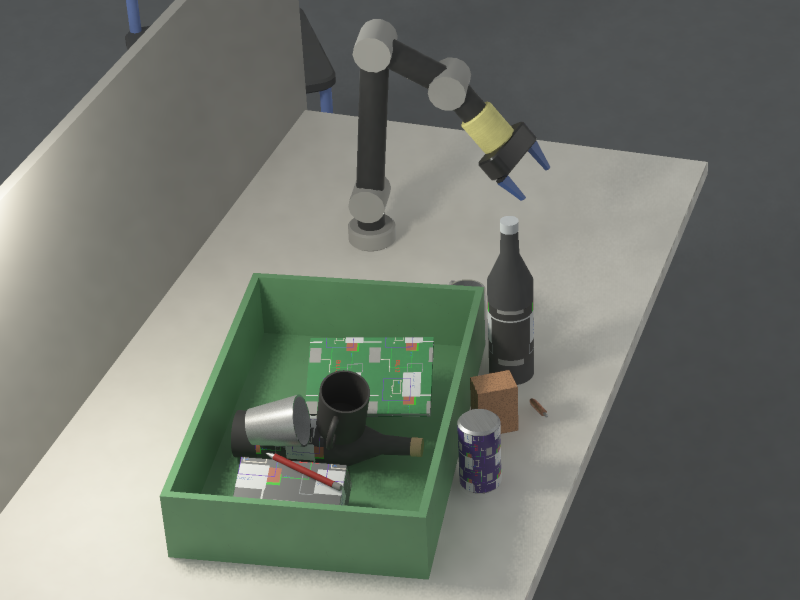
Distance (the pen at 306,471, pixel 284,390)	35 centimeters.
distance from pixel 21,537 to the book at 382,369	63 centimeters.
the pen at 306,471 z-depth	310 centimeters.
